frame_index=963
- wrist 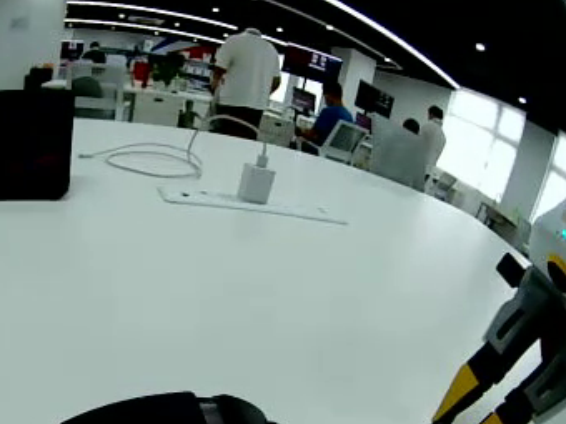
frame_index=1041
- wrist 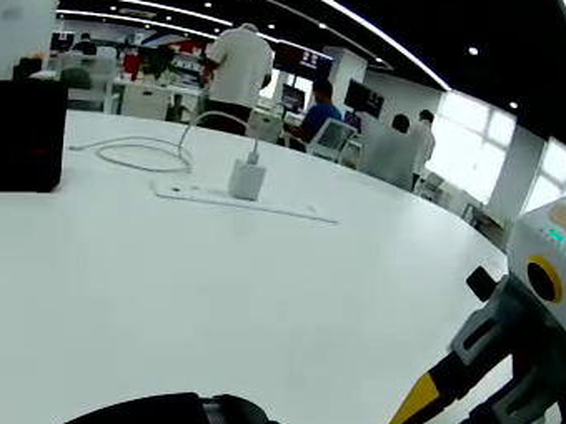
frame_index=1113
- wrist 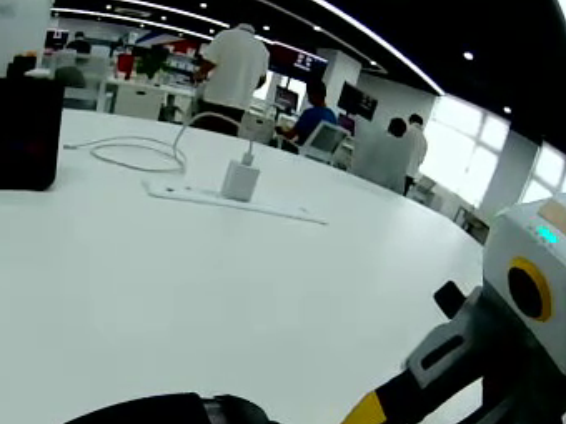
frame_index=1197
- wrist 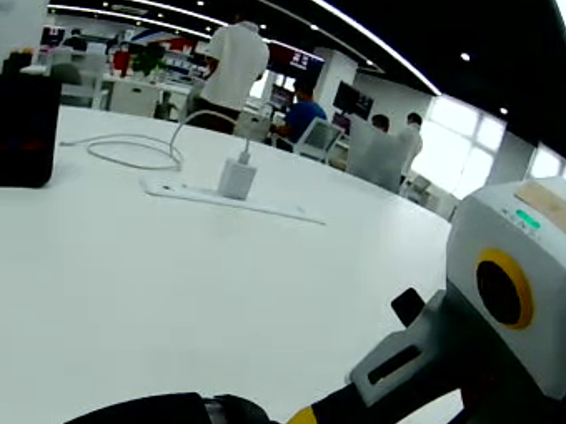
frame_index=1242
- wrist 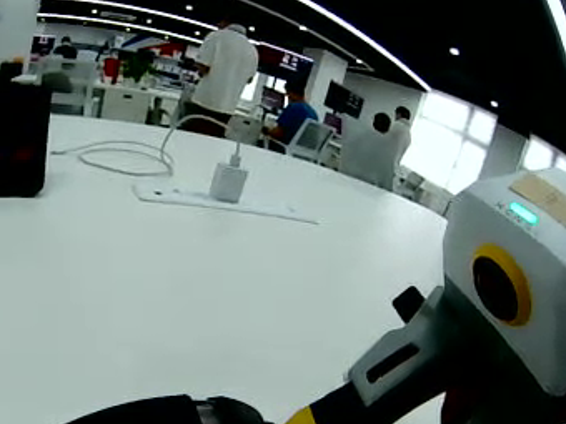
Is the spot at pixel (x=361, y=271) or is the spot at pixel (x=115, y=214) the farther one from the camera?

spot at pixel (x=361, y=271)

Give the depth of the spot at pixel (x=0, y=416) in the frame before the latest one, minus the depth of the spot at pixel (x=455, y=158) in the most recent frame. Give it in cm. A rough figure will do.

-555

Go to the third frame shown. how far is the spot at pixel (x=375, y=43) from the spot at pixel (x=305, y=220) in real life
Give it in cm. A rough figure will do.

632

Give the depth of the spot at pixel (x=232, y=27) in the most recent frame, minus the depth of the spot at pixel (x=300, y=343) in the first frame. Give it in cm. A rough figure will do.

271

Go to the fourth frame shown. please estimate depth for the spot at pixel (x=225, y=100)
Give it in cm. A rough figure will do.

301

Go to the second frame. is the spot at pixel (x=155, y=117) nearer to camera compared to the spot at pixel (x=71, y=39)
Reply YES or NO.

YES

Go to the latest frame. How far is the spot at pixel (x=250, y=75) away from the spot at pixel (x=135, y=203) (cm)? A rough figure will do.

302

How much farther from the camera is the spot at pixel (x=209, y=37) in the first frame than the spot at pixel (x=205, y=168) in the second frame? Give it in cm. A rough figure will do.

553

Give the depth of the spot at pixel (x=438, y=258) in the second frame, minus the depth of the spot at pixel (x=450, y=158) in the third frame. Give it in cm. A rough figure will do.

-516

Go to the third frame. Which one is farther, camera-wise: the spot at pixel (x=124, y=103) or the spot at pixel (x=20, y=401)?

spot at pixel (x=124, y=103)

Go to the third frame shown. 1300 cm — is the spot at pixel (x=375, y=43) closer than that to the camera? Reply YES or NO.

YES

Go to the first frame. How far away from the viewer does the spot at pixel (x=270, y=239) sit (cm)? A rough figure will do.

40

